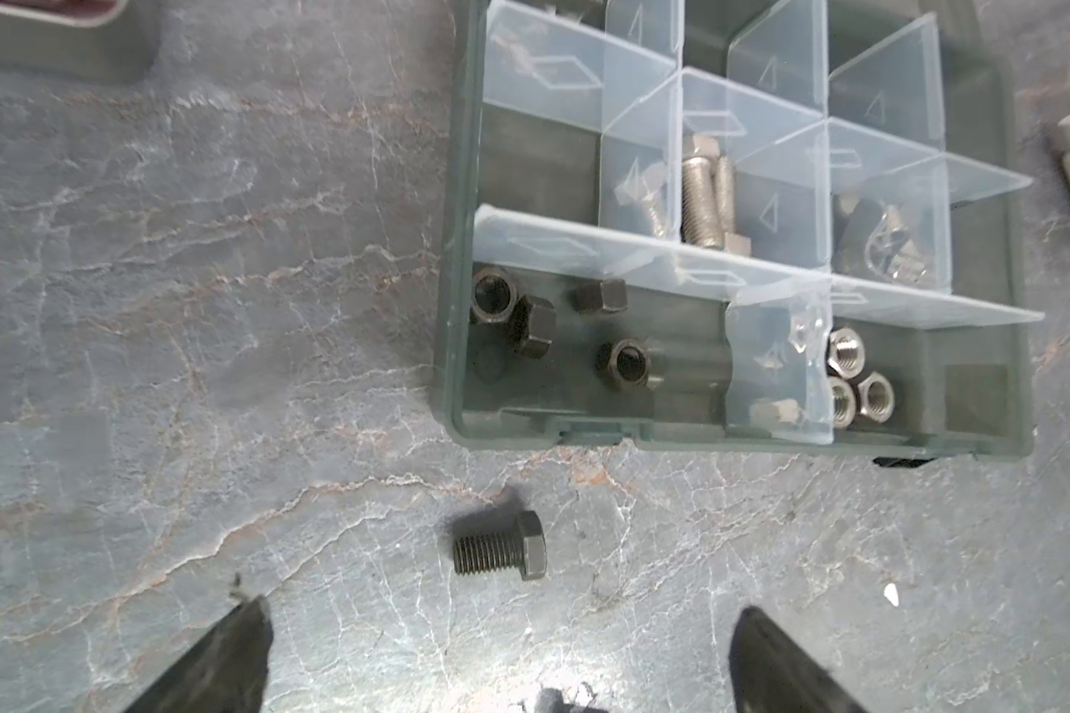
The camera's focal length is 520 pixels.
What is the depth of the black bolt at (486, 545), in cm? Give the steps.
Actual size ≈ 3.4 cm
Edges: (453, 545), (544, 545)
Apparent size = 544 - 453 = 91 px
Depth = focal length · actual size / apparent size = 520 · 3.4 / 91 = 19.4 cm
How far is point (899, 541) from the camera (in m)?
0.280
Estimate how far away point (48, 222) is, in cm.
16.4
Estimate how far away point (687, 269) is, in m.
0.202
